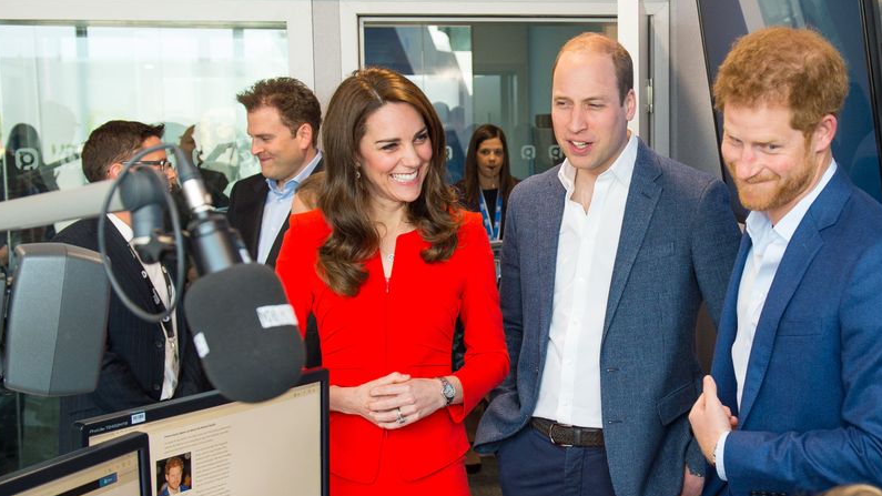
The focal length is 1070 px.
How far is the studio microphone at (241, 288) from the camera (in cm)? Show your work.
Edge pixels: (172, 148), (273, 399)
Real size across the view ≈ 23.0 cm
Size in the image = √((273 − 172)² + (399 − 148)²) = 271 px
Depth = focal length × real size / size in the image = 1070 × 23.0 / 271 = 90.8 cm
